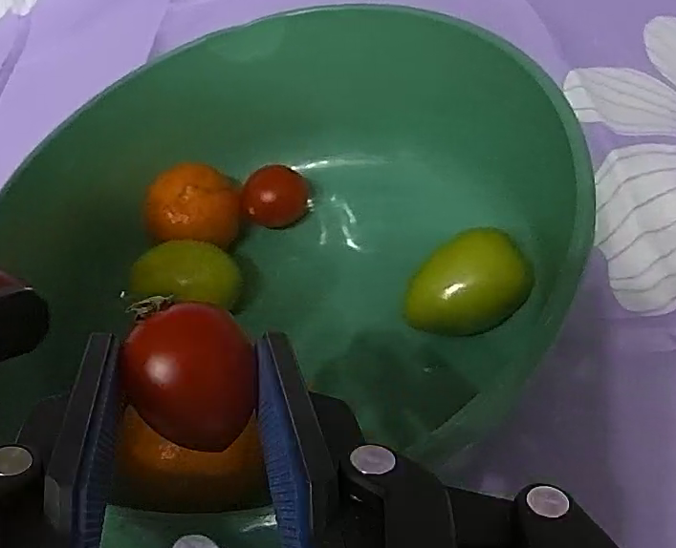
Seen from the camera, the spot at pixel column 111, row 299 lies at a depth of 23.3 centimeters.
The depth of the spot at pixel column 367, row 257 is 23.7 centimeters.
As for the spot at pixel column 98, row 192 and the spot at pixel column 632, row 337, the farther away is the spot at pixel column 98, row 192.
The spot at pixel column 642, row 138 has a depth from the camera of 24.9 centimeters.
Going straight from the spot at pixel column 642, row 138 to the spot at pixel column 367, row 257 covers 14.6 centimeters.
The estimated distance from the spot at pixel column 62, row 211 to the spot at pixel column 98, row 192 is 1.9 centimeters.
